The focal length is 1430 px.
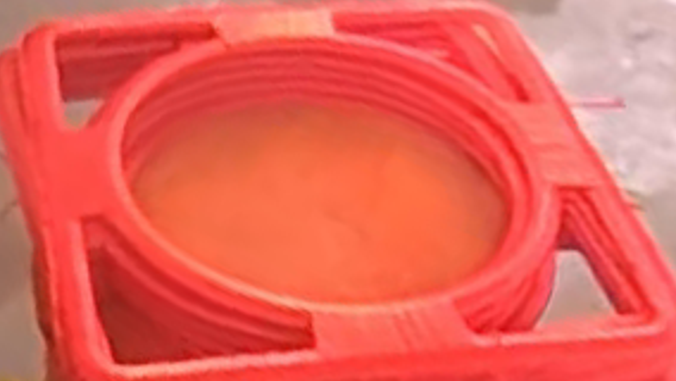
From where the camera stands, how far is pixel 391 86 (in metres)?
0.93

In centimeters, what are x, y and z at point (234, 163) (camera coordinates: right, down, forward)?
(-6.4, -1.7, 88.3)

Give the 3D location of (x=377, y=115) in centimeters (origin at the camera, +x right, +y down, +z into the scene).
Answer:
(2.5, -4.8, 92.4)

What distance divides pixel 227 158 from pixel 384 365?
22.2 centimetres

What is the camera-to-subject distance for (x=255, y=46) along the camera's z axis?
0.94 m

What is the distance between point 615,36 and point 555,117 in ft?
2.26

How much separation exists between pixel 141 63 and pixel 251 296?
23.6cm

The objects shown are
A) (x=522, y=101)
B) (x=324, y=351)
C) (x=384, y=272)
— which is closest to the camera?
(x=324, y=351)

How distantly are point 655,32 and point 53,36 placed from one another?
32.34 inches

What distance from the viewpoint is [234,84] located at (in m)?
0.92

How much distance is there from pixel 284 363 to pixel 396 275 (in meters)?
0.14

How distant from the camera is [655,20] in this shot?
5.112 ft

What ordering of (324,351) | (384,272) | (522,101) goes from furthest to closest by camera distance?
(522,101) > (384,272) > (324,351)

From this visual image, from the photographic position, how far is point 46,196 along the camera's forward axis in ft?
2.60

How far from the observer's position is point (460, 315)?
0.74 metres

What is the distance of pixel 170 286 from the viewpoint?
2.487 ft

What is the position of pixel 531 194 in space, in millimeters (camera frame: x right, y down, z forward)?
(112, 2, 845)

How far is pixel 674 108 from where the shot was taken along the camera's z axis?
4.671ft

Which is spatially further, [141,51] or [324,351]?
[141,51]

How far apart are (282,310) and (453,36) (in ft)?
1.00

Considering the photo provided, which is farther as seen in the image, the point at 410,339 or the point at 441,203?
the point at 441,203

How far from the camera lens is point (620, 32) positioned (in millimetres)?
1547
